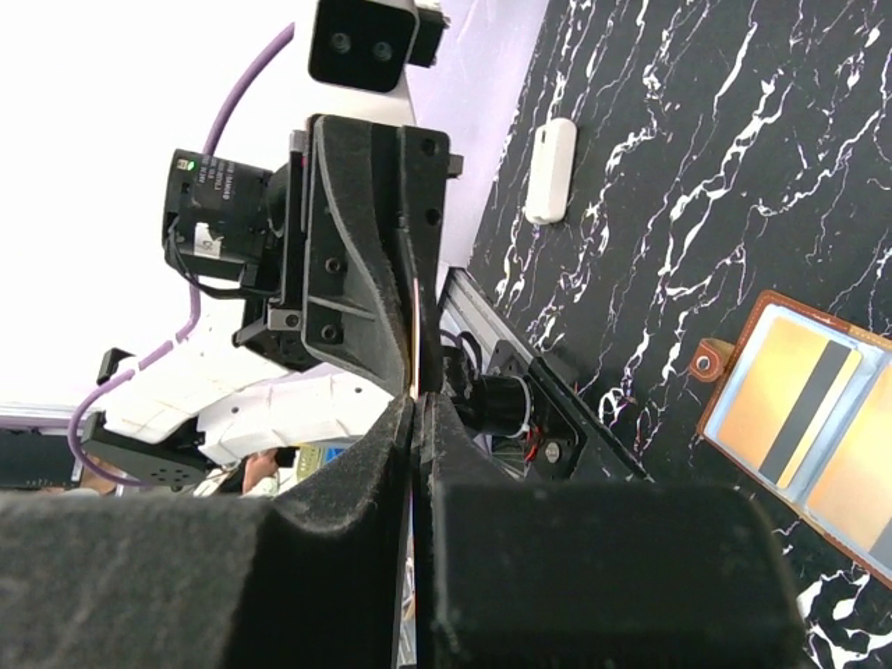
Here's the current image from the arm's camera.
To back away from the gold credit card @ (x=797, y=377), should the gripper move toward the left or right side of the image?
1) left
2) right

1

Where would you grab the card holder @ (x=797, y=411), its right or left side, to pull it in toward the middle of the image?
1) right
2) left

2

